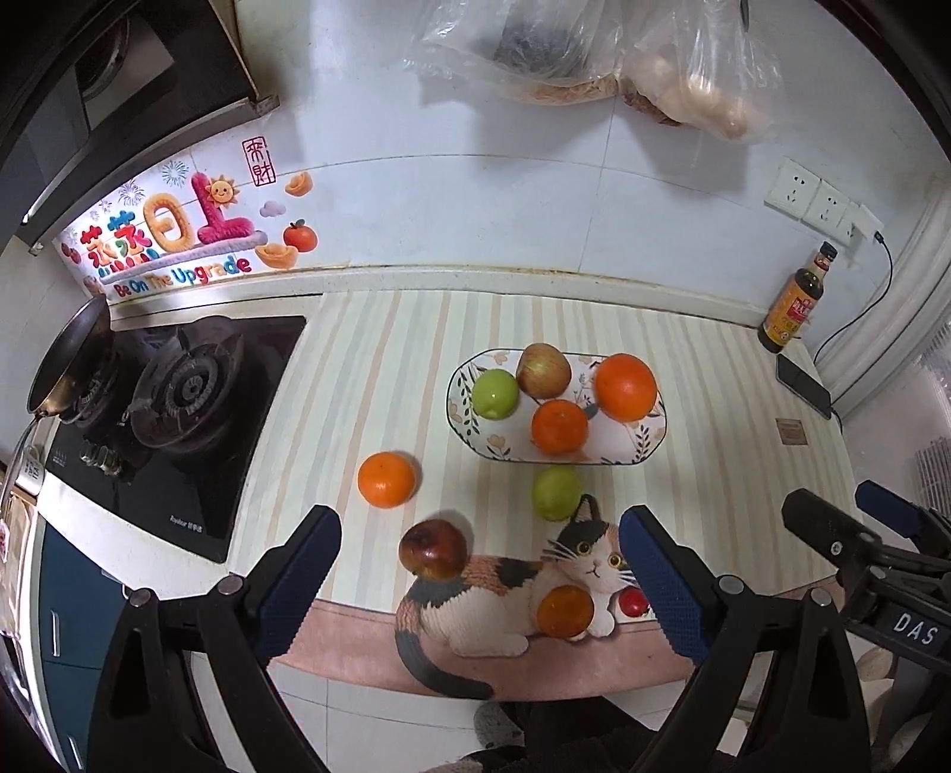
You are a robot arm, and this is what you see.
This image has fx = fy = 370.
**What distance is the large orange from the camera at?**
0.396 metres

**What distance is the small orange fruit seen at (564, 610) from the camera at?**
0.293 metres

**What distance is the gas hob from the camera at?**
0.445 metres

**What distance is the floral oval plate from the camera at?**
0.409 metres

**What distance is the dark red apple from the camera at?**
0.313 metres

**What distance is the green fruit seen at (493, 395) from the camera at?**
0.408 metres

**What gripper opening do I need for the green fruit seen at (493, 395)?**
0.054 metres

